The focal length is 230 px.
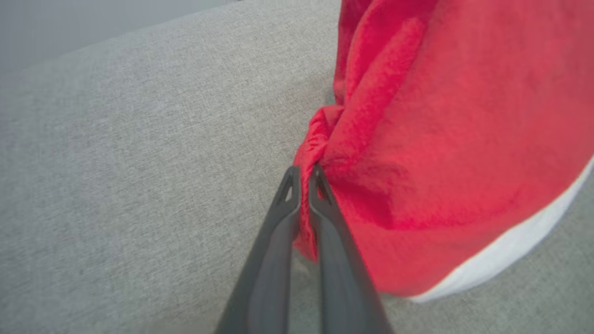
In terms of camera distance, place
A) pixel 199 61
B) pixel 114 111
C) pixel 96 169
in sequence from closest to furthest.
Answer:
pixel 96 169 < pixel 114 111 < pixel 199 61

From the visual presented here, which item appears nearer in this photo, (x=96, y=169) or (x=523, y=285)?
(x=523, y=285)

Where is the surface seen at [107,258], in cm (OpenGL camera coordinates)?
(-10.1, -5.2, -11.7)

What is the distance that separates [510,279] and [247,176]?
0.158m

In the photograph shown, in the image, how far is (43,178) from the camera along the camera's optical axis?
0.137 metres

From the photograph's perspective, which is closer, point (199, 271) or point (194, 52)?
point (199, 271)

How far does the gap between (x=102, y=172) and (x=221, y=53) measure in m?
0.129

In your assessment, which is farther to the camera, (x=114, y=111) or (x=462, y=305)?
(x=114, y=111)

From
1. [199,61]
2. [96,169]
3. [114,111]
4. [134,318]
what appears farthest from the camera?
[199,61]

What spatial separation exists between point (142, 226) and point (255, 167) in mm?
71

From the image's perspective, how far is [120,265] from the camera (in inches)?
4.54

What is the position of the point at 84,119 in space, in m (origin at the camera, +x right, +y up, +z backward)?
(-0.155, 0.029, -0.160)

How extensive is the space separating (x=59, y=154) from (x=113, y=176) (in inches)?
1.90

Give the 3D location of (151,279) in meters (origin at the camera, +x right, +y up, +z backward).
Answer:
(-0.074, -0.061, -0.113)

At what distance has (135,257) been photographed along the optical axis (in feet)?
0.384

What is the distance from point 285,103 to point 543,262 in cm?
18.6

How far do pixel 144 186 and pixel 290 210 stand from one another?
0.108 m

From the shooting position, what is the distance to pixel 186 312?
0.107 metres

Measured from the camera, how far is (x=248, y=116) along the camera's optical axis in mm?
160

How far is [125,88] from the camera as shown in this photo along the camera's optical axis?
6.89 inches

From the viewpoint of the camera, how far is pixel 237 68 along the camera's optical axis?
0.184 m

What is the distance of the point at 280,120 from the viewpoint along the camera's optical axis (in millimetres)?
159

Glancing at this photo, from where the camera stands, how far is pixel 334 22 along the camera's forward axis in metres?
0.213
